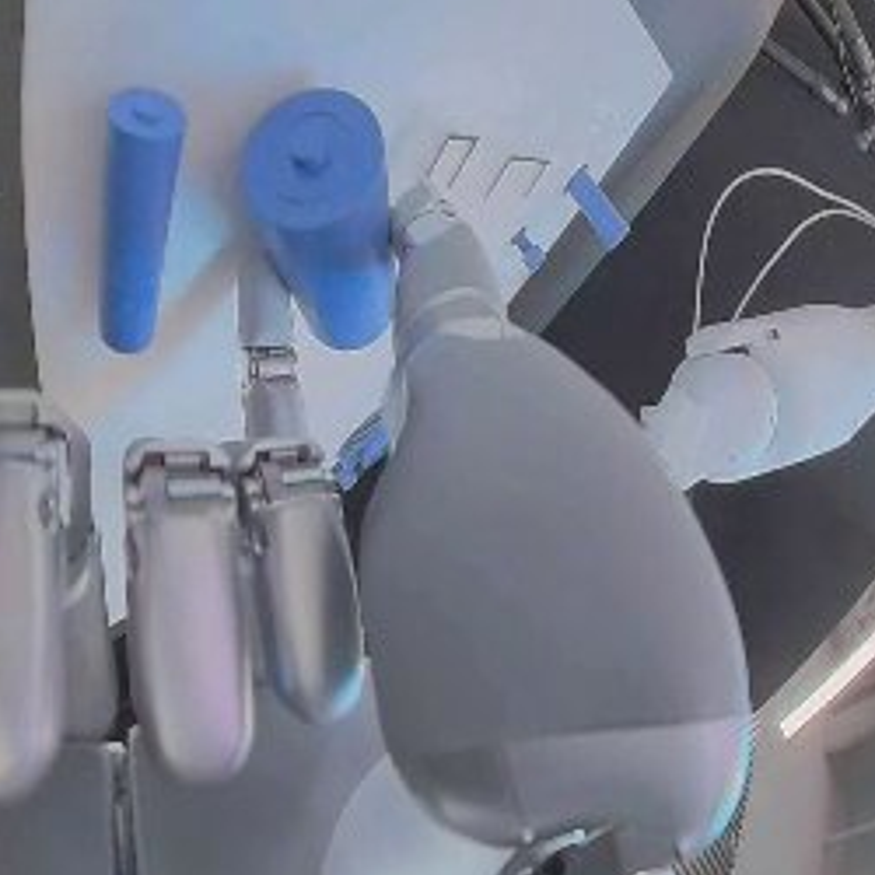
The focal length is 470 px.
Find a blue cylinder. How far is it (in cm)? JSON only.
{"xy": [145, 127], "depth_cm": 7.2}
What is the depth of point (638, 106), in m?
0.285
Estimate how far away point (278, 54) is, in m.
0.093
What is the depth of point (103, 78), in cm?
7.0
